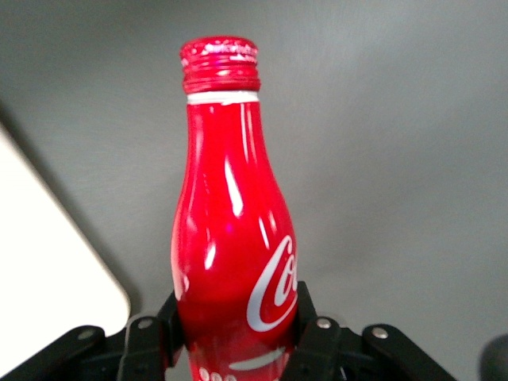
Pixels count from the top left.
Prompt: How should the bottle near 233,244 be displaced, using the camera's left/right, up/down and forward/back directions, so that it sits where the red cap near 219,63 is? I need it in inches. Use signs: + is left and down and forward.
Response: (0.2, -2.3, -0.1)

Prompt: Would the red cap near 219,63 be narrow enough for fingers opened to 0.3 in? Write 1 for yes and 0 for no.
Response: 0

